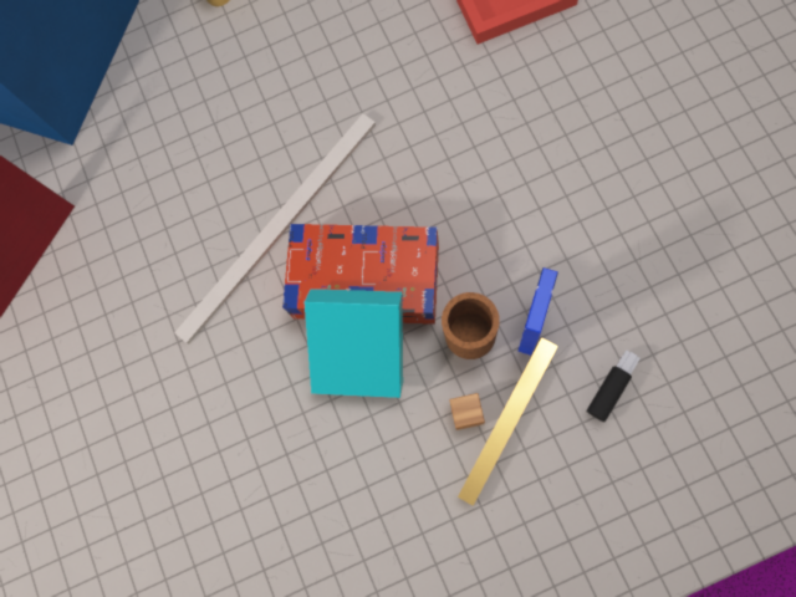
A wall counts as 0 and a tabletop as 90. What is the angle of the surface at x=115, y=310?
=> ~90°
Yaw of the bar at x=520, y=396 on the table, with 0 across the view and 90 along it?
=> ~61°
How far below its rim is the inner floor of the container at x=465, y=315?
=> ~45 millimeters
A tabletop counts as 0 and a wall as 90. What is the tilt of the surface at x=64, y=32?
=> ~90°
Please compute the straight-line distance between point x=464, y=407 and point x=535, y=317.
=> ~97 millimeters
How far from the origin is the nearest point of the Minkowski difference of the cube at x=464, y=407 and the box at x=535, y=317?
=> ~46 millimeters
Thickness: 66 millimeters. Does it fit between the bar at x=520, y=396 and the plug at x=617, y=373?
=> no
